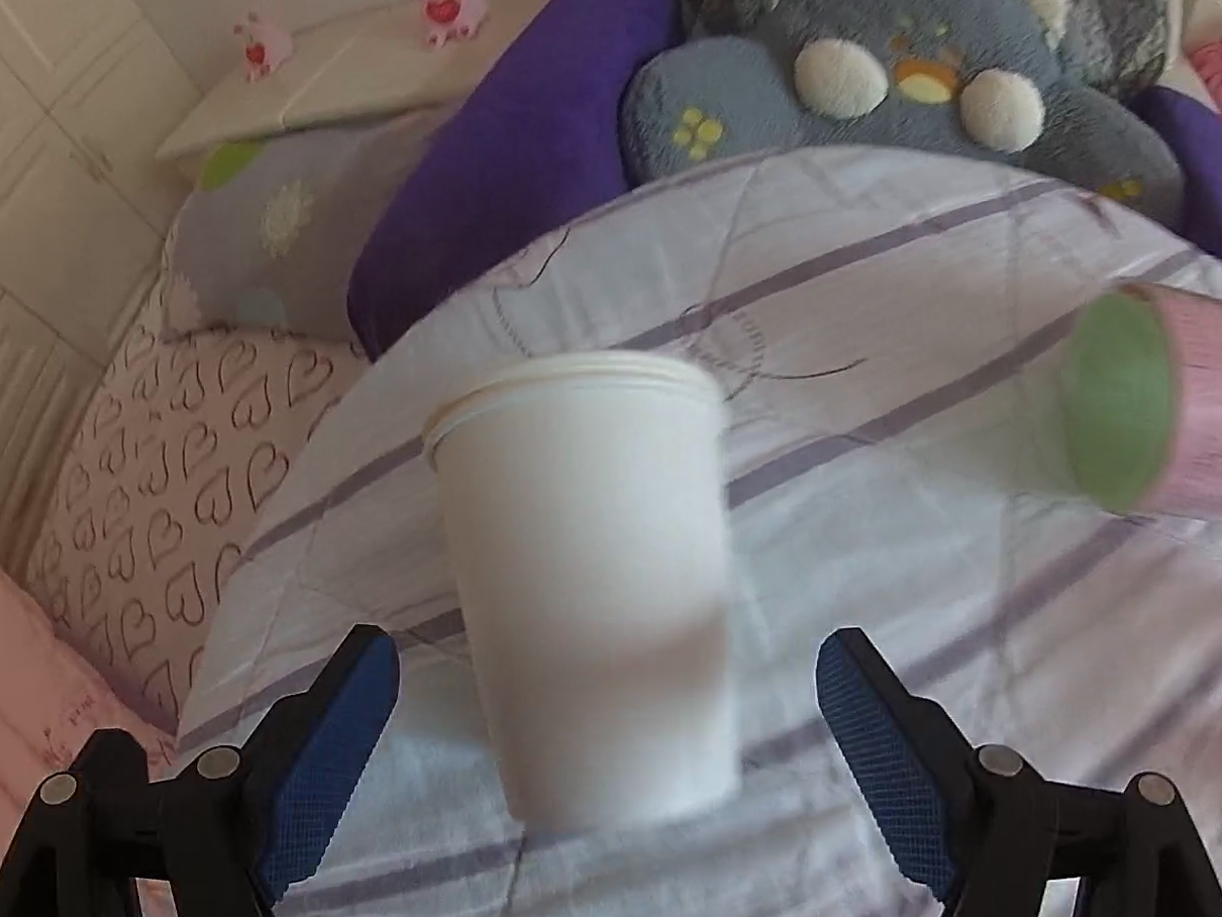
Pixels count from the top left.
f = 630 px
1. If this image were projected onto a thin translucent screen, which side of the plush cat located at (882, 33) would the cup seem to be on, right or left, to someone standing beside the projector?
left
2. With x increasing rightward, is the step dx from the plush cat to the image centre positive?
no
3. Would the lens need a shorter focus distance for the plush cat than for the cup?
no
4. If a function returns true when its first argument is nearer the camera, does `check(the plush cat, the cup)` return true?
no
